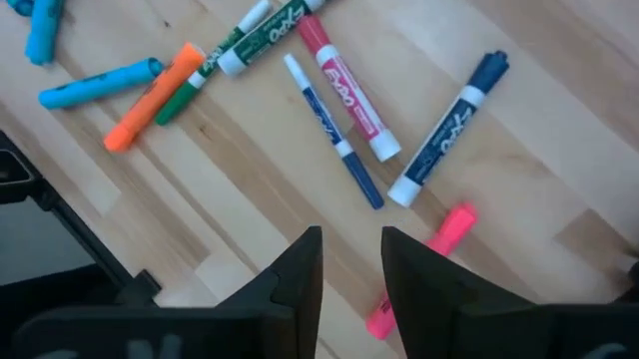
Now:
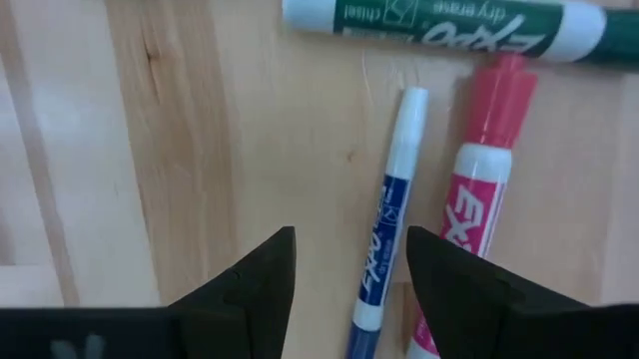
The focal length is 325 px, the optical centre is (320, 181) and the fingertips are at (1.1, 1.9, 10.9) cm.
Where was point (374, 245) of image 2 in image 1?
[320, 119]
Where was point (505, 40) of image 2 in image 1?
[293, 17]
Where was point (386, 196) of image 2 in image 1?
[308, 98]
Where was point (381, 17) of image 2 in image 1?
[253, 47]
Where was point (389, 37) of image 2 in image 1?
[262, 50]
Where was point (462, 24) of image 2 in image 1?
[276, 26]
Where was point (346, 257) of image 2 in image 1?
[319, 144]
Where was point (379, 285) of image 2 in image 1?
[334, 132]
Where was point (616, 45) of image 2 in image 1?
out of view
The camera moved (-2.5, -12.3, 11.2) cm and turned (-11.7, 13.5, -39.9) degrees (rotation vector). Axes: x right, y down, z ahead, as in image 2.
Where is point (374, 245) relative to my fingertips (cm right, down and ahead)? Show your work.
Same point in image 1: (320, 119)
Lens distortion: small
With the camera's turn undone = (320, 119) rotated by (11.7, -13.5, 39.9) degrees = (313, 40)
Disparity in y = 40 - 245 = -205 px
Pixels from centre = 40 - 181 = -141 px
Depth = (focal length * move down - pixels from centre * move ahead) / disparity = (325 * (-12.3) - (-141) * 11.2) / (-205) = (-3997.5 - (-1579.2)) / (-205) = -2418.3 / (-205) = 11.8 cm
Right of the camera = (x - centre x) * depth / focal length = (374 - 320) * 11.8 / 325 = 2.0 cm
Down from the camera = (y - centre y) * depth / focal length = (245 - 181) * 11.8 / 325 = 2.3 cm
Offset = (right, down, depth) - fingertips = (2.0, 2.3, 11.8) - (1.1, 1.9, 10.9) = (0.9, 0.4, 0.9) cm
Would the fingertips close on that exact spot? maybe
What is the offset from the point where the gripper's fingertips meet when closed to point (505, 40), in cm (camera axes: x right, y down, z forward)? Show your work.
Same point in image 1: (293, 17)
Lens distortion: small
With the camera's turn undone = (293, 17) rotated by (11.7, -13.5, 39.9) degrees = (365, -75)
Disparity in x = 365 - 505 = -140 px
Pixels from centre = 365 - 320 = 45 px
Depth = (focal length * move right - pixels from centre * move ahead) / disparity = (325 * (-2.5) - 45 * 11.2) / (-140) = (-812.5 - 504) / (-140) = -1316.5 / (-140) = 9.4 cm
Right of the camera = (x - centre x) * depth / focal length = (505 - 320) * 9.4 / 325 = 5.4 cm
Down from the camera = (y - centre y) * depth / focal length = (40 - 181) * 9.4 / 325 = -4.1 cm
Offset = (right, down, depth) - fingertips = (5.4, -4.1, 9.4) - (1.1, 1.9, 10.9) = (4.3, -6.0, -1.5) cm
Would the fingertips close on that exact spot? no
